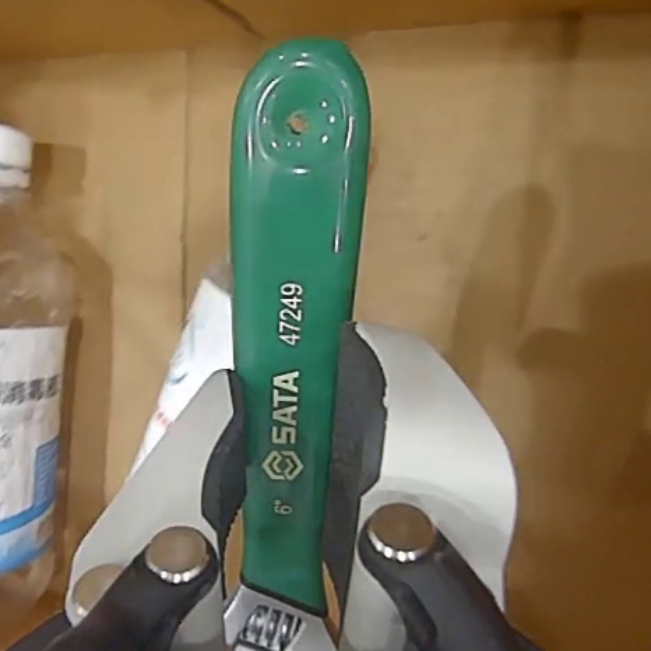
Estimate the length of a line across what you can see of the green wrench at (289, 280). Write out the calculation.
Physical size ≈ 10.6 cm
Endpoints: (264, 592), (309, 39)
Apparent size = √((309 − 264)² + (592 − 39)²) = 555 px
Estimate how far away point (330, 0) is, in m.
0.176
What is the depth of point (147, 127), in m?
0.235
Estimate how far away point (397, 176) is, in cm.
20.5
